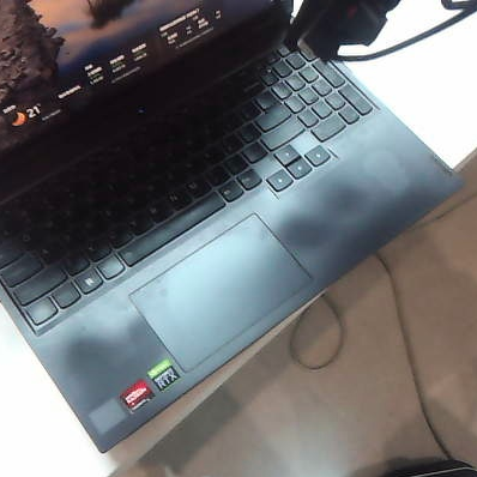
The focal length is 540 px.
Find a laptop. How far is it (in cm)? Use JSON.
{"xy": [156, 179], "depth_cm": 45.3}
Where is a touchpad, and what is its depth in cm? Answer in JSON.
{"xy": [219, 290], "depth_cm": 41.7}
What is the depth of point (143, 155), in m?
0.462
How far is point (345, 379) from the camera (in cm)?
119.6
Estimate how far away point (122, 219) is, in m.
0.437
